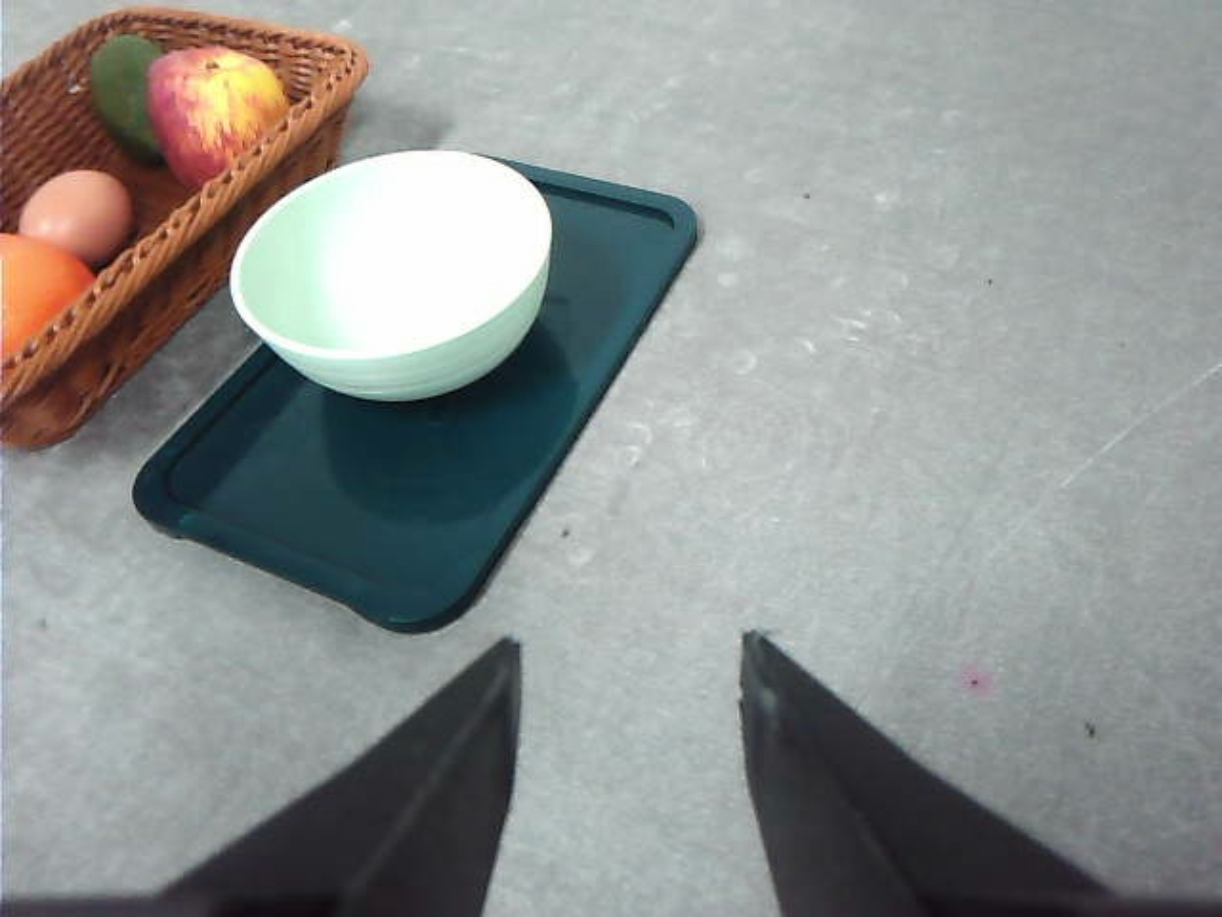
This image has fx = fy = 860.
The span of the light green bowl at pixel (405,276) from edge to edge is 133mm.
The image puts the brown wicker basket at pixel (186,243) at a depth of 390mm.
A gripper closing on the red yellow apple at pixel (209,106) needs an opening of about 64mm.
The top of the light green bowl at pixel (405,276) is 63mm above the table.
